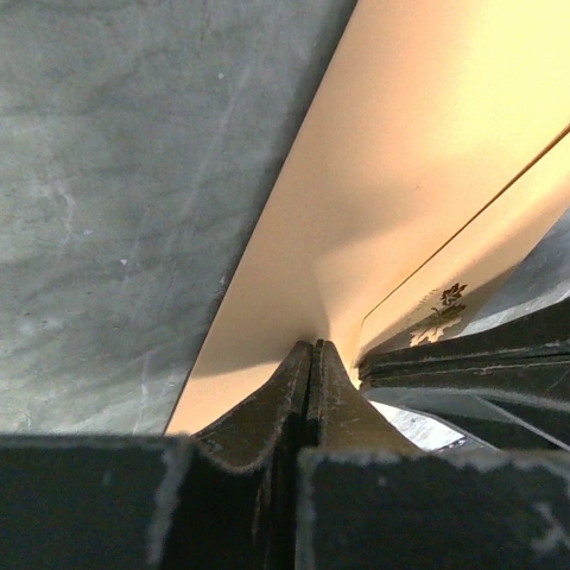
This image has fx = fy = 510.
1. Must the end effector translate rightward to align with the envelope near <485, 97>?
yes
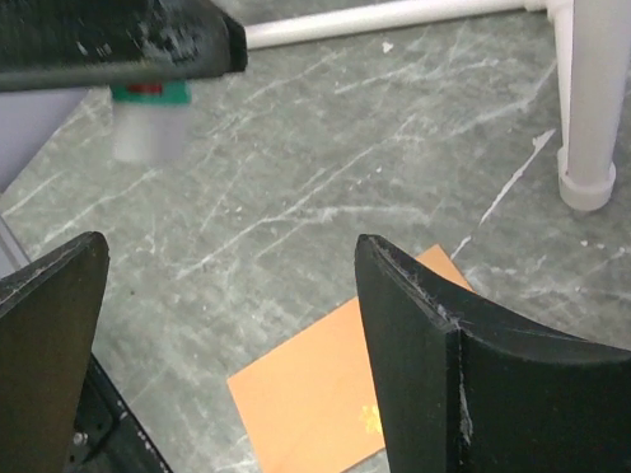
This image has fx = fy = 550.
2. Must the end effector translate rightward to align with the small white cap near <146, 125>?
no
